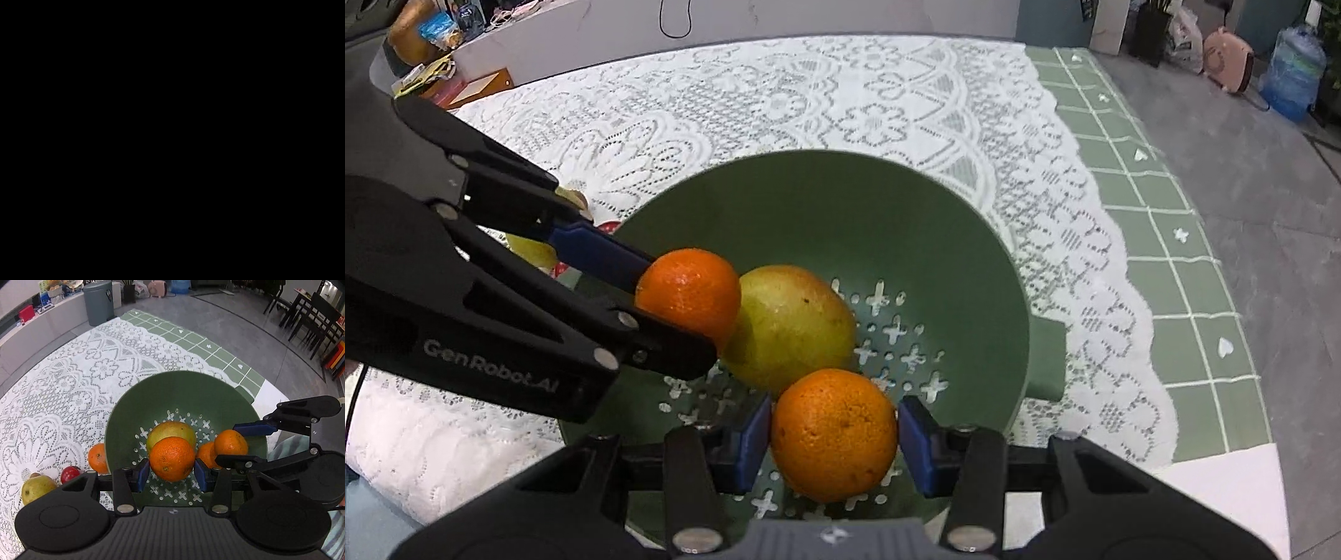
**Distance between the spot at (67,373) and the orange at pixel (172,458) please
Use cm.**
About 32.7 cm.

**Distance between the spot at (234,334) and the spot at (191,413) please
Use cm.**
About 136.1 cm.

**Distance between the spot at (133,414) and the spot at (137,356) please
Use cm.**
About 19.1 cm.

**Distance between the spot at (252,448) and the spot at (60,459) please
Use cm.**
About 29.7 cm.

